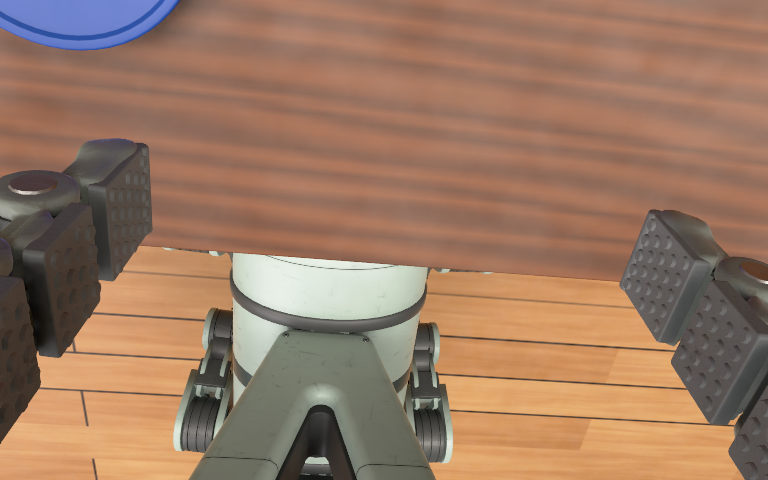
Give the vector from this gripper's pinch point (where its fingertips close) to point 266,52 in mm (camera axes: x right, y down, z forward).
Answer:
(-65, -92, 175)

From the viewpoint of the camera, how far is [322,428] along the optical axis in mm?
691

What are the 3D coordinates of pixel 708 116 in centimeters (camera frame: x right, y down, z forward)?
(18.3, -7.0, 35.2)

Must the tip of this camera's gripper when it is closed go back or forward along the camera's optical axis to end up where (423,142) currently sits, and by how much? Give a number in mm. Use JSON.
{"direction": "forward", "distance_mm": 204}

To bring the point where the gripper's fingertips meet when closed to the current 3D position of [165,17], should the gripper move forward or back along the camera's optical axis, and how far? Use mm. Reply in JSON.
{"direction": "forward", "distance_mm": 148}

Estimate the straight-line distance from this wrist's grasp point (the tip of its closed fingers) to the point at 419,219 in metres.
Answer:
0.23

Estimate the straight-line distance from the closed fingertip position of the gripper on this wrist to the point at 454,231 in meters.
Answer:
0.24

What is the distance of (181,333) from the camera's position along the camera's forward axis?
1.56m

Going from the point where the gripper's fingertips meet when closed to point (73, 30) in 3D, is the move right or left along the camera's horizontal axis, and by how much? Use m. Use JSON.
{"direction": "left", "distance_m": 0.152}

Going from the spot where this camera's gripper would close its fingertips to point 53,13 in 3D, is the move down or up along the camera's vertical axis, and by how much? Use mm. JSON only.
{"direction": "up", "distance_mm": 102}

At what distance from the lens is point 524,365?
1663mm

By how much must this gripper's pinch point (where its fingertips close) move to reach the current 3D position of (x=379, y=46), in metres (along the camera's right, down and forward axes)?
(-0.006, -0.096, 0.176)

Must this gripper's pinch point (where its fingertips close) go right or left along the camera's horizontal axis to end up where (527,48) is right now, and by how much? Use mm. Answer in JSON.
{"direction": "right", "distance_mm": 72}

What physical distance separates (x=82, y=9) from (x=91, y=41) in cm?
1.5

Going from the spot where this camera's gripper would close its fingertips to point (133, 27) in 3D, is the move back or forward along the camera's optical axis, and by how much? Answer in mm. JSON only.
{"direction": "forward", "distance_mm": 148}

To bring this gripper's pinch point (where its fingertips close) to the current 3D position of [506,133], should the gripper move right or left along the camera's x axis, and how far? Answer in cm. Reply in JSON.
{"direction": "right", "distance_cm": 6.6}

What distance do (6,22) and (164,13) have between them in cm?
7.4

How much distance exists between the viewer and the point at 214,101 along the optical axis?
336 mm

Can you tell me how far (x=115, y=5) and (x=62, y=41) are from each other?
0.03 meters

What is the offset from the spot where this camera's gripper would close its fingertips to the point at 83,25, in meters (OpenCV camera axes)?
(-0.147, -0.097, 0.148)
